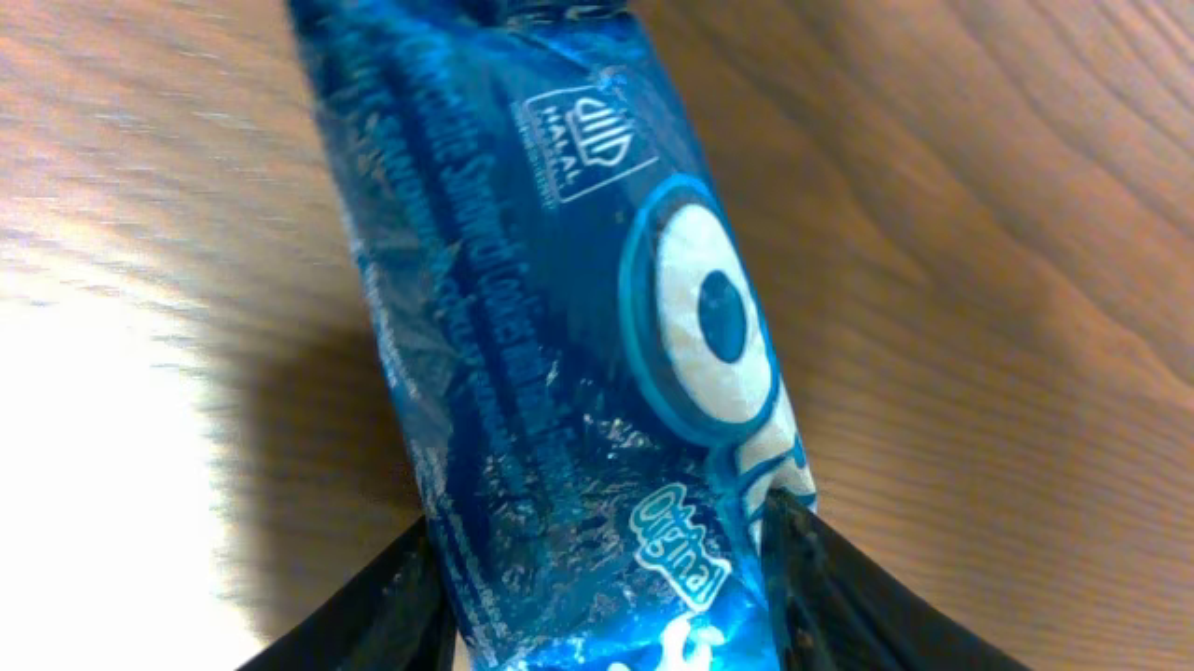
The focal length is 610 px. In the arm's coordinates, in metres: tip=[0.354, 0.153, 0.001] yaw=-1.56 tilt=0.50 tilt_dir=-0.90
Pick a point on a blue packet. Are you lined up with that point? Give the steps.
Blue packet: at (573, 343)
Where the gripper would land: (590, 554)
Offset right in the image ≈ -0.009 m
Offset up in the image ≈ 0.036 m
Image right, in the arm's axes = (cos(yaw), sin(yaw)) = (cos(-1.56), sin(-1.56)) = (0.011, -1.000)
Image up, in the arm's axes = (-sin(yaw), cos(yaw)) = (1.000, 0.011)
Move = offset right × image right + offset up × image up = -0.009 × (0.011, -1.000) + 0.036 × (1.000, 0.011) = (0.036, 0.009) m
Goal = tip + move = (0.354, 0.153) + (0.036, 0.009) = (0.390, 0.162) m
Length of the move = √(0.036² + 0.009²) = 0.037 m
Lined up (within 0.02 m)? 0.037 ≥ 0.02, so no
